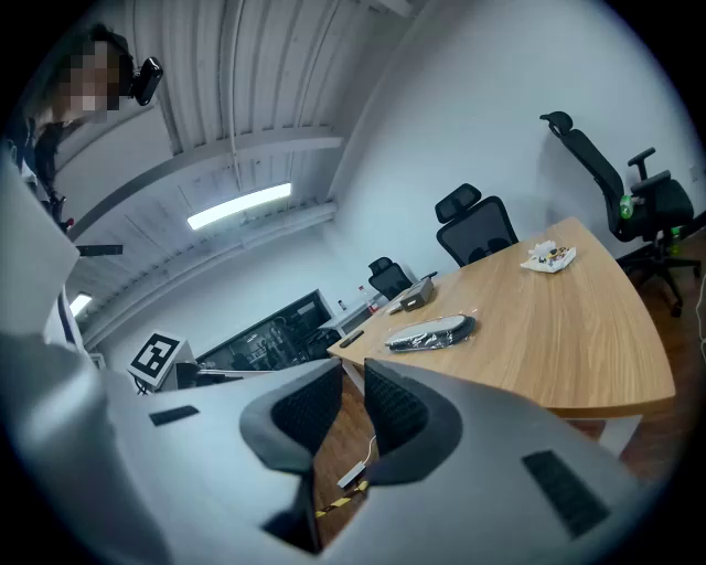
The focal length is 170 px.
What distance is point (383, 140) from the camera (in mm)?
1588

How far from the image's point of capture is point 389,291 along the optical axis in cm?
207.4

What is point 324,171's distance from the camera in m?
2.45

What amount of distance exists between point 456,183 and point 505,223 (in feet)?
2.24

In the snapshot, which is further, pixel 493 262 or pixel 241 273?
pixel 241 273

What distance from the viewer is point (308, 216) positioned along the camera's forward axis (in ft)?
8.89

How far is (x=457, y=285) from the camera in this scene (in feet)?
2.31

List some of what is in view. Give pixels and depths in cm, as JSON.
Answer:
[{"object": "shoe", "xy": [432, 333], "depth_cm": 41.3}]

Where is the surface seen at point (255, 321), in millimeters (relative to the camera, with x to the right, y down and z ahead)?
(-1703, 703, 2655)

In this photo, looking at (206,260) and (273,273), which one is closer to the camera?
(206,260)

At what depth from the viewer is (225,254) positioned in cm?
230.2

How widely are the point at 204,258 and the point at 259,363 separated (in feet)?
6.48

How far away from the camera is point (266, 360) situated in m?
2.62

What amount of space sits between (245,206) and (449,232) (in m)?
2.05

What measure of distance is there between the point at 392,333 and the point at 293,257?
2.87 metres

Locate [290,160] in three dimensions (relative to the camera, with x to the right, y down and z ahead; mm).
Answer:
(-893, -1731, 2025)

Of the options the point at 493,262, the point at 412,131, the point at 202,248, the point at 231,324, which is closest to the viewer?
the point at 493,262

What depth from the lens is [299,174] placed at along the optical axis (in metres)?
2.37
